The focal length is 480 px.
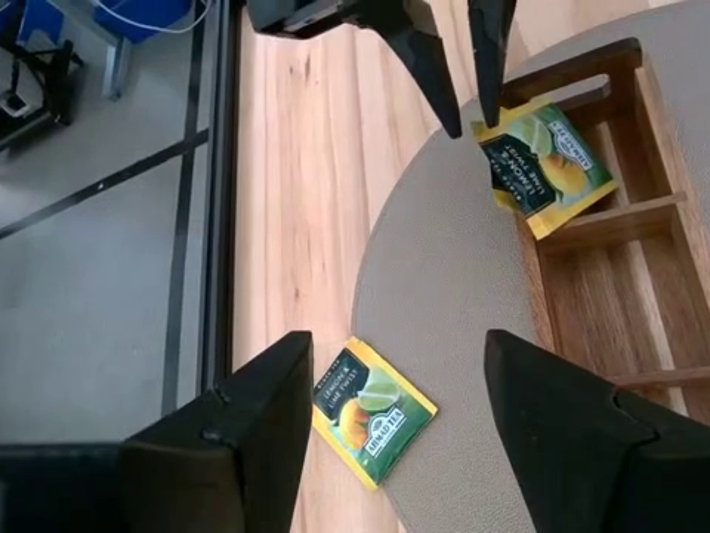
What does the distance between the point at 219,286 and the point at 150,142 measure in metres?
1.958

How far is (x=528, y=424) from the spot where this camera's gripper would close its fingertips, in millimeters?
33

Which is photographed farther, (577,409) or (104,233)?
(104,233)

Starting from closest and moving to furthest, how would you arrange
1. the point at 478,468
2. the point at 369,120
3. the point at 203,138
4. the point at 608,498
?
the point at 608,498, the point at 478,468, the point at 369,120, the point at 203,138

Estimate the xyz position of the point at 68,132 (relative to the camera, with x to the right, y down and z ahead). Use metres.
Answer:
(-1.505, -0.704, 2.516)

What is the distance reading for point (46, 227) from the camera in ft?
7.627

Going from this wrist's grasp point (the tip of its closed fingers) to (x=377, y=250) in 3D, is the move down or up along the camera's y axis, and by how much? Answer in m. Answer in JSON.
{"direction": "up", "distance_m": 0.031}

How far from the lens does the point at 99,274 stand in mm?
1977

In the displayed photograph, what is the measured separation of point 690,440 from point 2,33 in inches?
122.71

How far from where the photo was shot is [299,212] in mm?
394

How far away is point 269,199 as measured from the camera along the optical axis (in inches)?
16.35

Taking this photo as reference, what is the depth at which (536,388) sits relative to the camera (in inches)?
3.16

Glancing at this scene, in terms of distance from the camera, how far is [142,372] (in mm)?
1671

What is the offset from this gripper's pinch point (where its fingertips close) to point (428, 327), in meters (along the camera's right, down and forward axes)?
(0.036, 0.019, 0.198)

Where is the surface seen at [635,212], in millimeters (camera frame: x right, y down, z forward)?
(131, -25, 222)

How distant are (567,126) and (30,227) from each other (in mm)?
2772

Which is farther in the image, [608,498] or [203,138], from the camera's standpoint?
[203,138]

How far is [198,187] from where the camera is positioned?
1.833 metres

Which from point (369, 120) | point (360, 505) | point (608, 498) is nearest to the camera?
point (608, 498)

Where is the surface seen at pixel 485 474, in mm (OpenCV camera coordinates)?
(73, 116, 263)

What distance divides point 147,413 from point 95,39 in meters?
2.202

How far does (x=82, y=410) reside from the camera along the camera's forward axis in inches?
69.69

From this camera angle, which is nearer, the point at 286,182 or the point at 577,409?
the point at 577,409

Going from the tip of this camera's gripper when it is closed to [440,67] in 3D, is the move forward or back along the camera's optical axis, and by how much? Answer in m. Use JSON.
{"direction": "forward", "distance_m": 0.120}

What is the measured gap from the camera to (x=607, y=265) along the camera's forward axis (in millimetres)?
259

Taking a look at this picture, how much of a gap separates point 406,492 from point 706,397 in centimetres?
16.4

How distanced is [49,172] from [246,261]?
2600 mm
